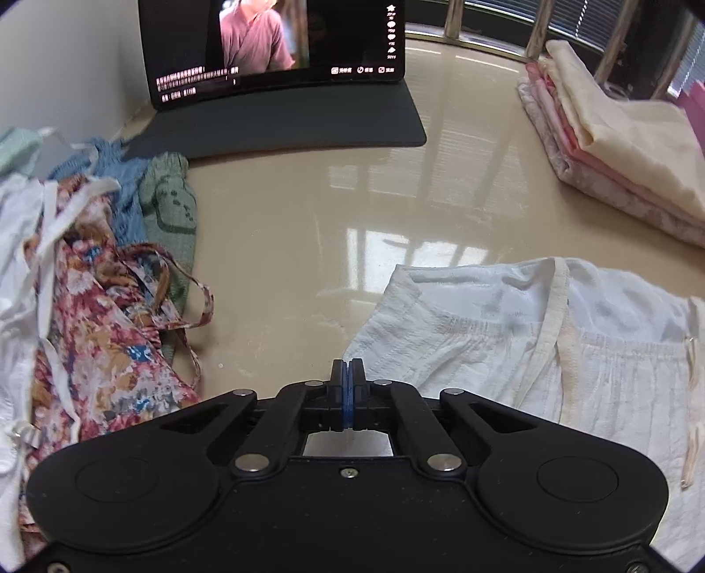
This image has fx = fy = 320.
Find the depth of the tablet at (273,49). 26.2 centimetres
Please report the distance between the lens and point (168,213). 19.6 centimetres
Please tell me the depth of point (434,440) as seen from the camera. 6.3 centimetres
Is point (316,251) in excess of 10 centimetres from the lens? yep
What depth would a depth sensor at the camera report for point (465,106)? 27.8 centimetres
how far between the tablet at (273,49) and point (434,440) 35.1 centimetres
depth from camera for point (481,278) 18.4 centimetres
